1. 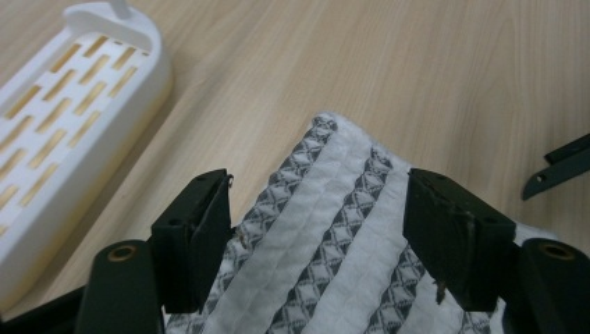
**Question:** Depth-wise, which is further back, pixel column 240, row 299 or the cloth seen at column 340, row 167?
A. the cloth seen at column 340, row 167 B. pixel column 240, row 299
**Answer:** A. the cloth seen at column 340, row 167

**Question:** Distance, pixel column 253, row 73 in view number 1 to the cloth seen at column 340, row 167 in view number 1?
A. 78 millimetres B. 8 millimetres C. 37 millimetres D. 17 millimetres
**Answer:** A. 78 millimetres

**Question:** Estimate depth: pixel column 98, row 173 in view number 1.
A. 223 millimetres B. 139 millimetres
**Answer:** B. 139 millimetres

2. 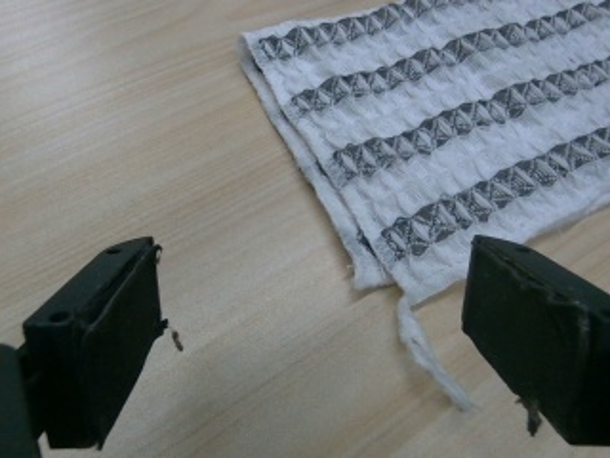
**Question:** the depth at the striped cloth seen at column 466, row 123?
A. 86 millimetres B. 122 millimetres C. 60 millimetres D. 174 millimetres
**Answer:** D. 174 millimetres

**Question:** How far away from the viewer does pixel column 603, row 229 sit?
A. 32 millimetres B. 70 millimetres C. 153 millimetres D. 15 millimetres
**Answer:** C. 153 millimetres

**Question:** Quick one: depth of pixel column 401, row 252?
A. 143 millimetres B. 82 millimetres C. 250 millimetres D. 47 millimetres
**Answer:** A. 143 millimetres

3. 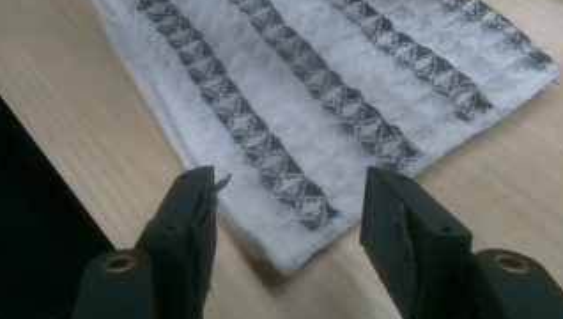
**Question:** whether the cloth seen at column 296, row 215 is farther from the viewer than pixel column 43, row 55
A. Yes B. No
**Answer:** B. No

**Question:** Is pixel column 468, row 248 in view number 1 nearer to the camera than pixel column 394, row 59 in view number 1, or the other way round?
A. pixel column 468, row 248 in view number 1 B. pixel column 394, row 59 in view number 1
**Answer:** A. pixel column 468, row 248 in view number 1

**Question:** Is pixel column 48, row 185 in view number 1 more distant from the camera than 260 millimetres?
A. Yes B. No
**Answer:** B. No

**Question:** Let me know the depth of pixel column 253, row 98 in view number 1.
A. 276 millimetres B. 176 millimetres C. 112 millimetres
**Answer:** B. 176 millimetres

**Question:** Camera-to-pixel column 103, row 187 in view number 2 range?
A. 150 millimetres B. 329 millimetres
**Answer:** A. 150 millimetres

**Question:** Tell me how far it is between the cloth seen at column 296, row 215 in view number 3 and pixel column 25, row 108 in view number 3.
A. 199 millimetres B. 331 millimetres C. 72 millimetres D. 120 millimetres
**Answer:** D. 120 millimetres

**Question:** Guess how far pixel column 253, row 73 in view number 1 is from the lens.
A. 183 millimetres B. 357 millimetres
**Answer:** A. 183 millimetres

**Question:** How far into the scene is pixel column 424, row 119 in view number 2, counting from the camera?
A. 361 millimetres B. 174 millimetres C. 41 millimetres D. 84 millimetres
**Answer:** B. 174 millimetres

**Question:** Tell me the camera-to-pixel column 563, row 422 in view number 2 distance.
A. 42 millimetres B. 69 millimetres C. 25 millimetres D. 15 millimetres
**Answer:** B. 69 millimetres

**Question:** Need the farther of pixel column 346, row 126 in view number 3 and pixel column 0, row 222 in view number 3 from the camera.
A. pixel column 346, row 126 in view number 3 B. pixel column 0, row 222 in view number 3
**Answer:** B. pixel column 0, row 222 in view number 3

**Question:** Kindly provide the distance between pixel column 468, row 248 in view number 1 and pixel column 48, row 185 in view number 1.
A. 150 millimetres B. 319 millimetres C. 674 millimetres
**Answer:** A. 150 millimetres

